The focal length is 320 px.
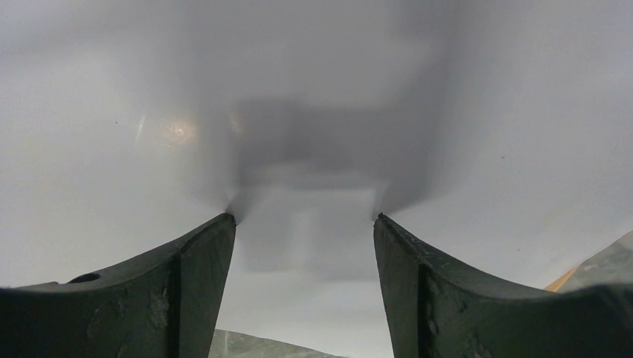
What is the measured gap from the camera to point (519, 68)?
120 mm

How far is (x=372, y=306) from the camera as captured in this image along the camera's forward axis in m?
0.22

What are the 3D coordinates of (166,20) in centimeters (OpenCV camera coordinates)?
(-4.7, -5.0, 10.0)

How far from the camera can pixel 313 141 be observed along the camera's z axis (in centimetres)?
13.2

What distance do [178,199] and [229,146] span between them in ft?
0.12

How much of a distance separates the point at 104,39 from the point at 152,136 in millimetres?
36

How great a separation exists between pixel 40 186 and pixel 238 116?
0.299 ft

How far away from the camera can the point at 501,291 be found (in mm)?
63

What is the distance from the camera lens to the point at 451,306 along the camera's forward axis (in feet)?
0.21

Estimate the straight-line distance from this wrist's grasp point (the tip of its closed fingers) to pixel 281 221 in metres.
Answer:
0.01

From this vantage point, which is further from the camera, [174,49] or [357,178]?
[357,178]

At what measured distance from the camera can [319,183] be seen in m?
0.15

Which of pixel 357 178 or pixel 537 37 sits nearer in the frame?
pixel 537 37

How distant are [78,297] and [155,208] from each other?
3.99 inches

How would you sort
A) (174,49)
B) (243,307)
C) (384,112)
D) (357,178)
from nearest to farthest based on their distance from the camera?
(174,49)
(384,112)
(357,178)
(243,307)

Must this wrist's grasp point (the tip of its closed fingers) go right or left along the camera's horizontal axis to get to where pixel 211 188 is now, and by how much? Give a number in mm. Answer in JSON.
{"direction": "left", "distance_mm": 40}

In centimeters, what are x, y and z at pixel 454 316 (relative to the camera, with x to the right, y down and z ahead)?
(2.7, 2.7, 6.3)

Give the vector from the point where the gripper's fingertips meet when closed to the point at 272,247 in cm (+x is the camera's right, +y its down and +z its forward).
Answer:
(-1.7, 1.7, 2.1)

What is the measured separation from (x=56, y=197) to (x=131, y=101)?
2.45 inches

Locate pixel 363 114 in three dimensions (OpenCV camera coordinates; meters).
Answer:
(0.019, -0.026, 0.126)

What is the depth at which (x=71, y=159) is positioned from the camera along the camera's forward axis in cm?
12.7

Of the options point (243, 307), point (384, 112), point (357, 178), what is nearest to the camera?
point (384, 112)

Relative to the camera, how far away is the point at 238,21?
10.2cm

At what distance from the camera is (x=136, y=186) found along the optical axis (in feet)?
0.45

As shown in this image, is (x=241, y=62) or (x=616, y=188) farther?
(x=616, y=188)

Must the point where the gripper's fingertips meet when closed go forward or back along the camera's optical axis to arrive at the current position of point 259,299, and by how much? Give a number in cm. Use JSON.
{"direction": "forward", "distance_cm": 5.0}

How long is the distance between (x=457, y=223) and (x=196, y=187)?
132 millimetres
